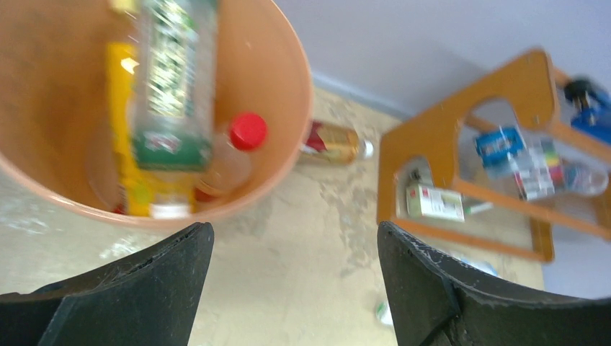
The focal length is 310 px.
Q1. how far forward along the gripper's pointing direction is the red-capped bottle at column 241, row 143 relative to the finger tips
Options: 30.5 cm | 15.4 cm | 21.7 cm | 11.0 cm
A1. 11.0 cm

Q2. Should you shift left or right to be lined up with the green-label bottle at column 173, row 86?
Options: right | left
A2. left

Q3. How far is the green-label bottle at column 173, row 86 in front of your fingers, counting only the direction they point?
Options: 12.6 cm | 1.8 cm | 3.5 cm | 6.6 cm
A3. 12.6 cm

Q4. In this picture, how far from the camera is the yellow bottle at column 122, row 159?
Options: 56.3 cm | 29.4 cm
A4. 29.4 cm

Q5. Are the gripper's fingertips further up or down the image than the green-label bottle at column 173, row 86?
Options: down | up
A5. down

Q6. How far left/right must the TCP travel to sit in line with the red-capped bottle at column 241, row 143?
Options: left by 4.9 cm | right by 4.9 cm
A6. left by 4.9 cm

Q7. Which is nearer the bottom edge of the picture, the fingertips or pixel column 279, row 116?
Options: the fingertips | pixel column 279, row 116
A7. the fingertips

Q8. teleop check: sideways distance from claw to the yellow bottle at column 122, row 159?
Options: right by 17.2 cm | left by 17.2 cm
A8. left by 17.2 cm

